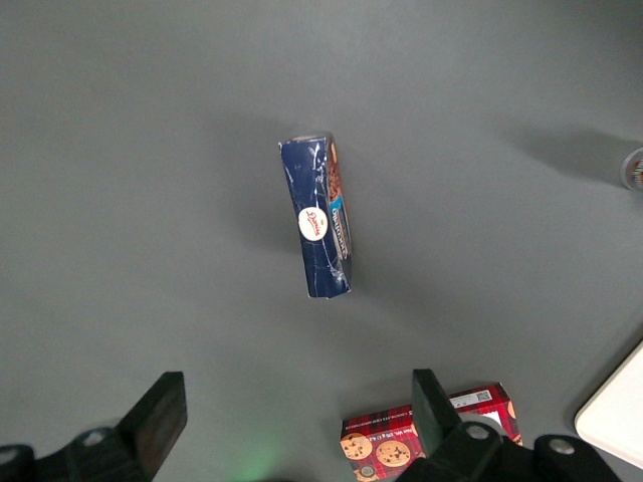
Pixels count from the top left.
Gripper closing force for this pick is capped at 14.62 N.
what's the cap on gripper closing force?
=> 14.62 N
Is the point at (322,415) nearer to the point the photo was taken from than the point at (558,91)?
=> no
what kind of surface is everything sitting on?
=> plain grey surface
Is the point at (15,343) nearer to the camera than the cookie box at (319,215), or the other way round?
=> Looks like the cookie box at (319,215).
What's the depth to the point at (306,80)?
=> Looks like 38.3 cm.
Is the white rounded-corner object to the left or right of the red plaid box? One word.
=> right
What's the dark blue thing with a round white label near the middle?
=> a packet of cookies
